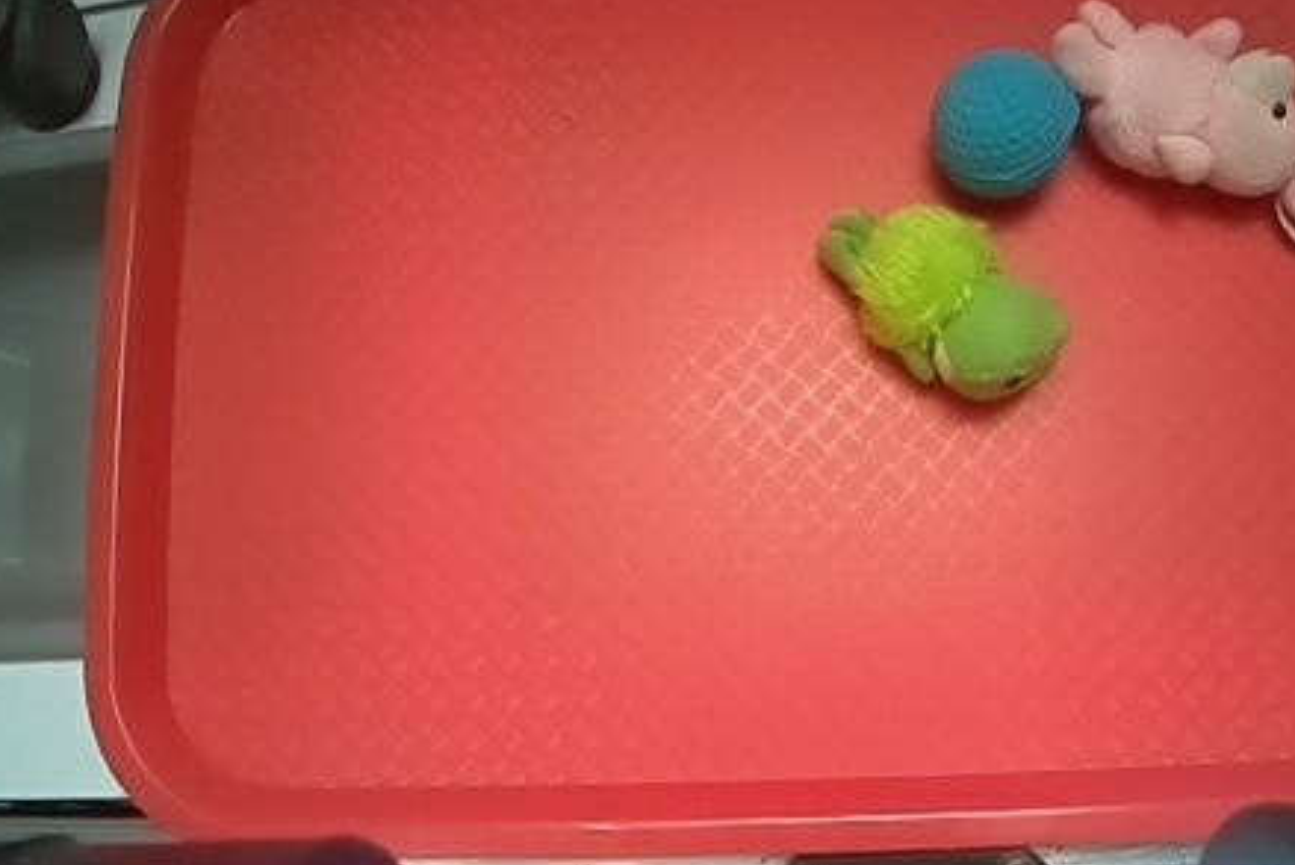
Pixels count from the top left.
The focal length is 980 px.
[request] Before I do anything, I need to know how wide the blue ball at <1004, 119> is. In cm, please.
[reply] approximately 4.1 cm
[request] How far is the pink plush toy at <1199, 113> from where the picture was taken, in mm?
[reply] approximately 272 mm
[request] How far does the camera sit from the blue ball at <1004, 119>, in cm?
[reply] approximately 27.0 cm
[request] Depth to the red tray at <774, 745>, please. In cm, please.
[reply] approximately 28.6 cm
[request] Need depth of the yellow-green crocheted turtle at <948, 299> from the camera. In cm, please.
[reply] approximately 26.9 cm
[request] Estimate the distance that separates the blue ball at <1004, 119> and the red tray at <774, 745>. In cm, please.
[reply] approximately 19.0 cm
